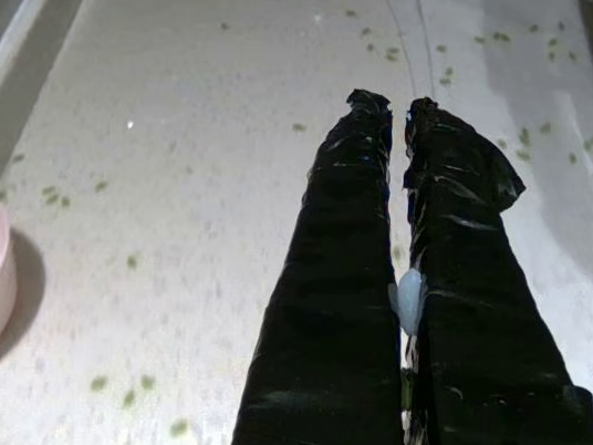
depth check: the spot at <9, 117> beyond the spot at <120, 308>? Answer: Yep.
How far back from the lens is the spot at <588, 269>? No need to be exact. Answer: 37 cm.
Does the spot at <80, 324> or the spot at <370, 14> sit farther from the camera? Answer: The spot at <370, 14>.
